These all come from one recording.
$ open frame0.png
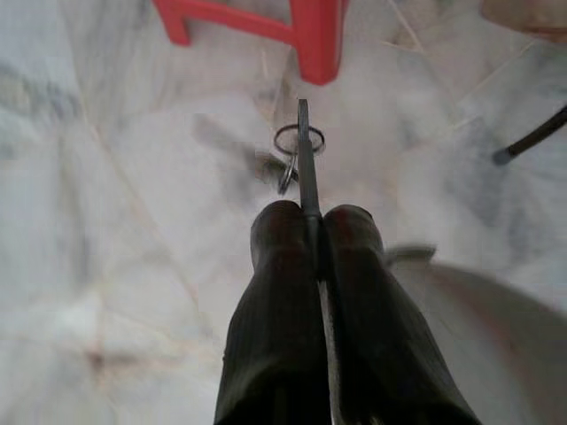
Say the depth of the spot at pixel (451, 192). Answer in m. 0.652
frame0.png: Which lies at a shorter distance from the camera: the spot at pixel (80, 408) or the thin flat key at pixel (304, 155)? thin flat key at pixel (304, 155)
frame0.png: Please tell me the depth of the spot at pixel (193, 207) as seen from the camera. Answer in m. 0.698
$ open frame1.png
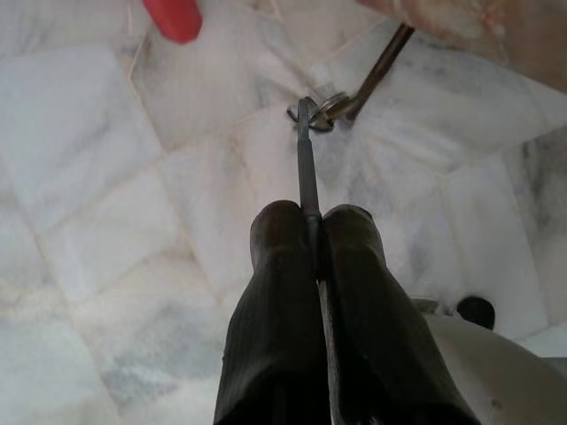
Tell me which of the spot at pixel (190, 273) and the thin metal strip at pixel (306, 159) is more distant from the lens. spot at pixel (190, 273)
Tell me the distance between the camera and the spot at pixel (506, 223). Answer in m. 0.655
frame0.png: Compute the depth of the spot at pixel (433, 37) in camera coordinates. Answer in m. 0.659
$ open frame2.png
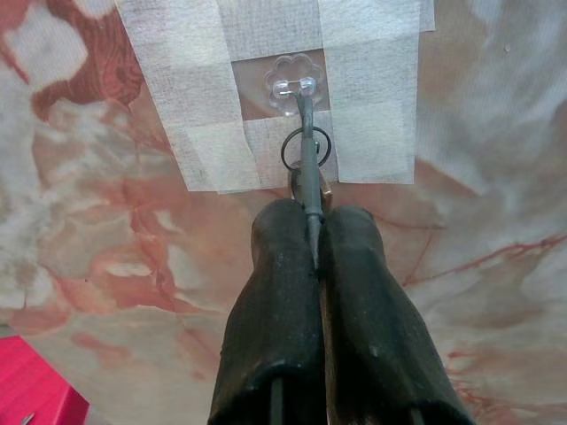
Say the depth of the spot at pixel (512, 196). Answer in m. 0.167
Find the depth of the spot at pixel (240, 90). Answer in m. 0.136
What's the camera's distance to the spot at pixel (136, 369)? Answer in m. 0.266
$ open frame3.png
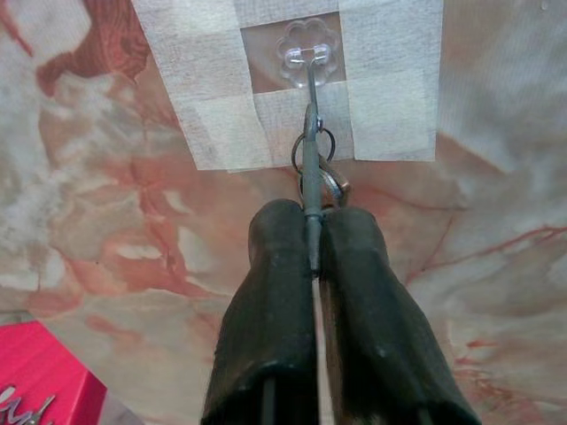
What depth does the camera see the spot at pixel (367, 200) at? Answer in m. 0.167
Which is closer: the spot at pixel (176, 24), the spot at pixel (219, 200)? spot at pixel (176, 24)
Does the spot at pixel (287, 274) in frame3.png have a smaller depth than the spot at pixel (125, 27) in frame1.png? yes
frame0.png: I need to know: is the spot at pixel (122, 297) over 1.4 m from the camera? no
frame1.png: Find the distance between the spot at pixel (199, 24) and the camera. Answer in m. 0.687
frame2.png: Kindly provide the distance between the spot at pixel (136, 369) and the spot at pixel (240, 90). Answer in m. 0.230
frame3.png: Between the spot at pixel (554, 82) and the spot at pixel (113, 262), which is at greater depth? spot at pixel (113, 262)
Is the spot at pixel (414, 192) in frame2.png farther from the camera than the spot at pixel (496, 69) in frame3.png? yes
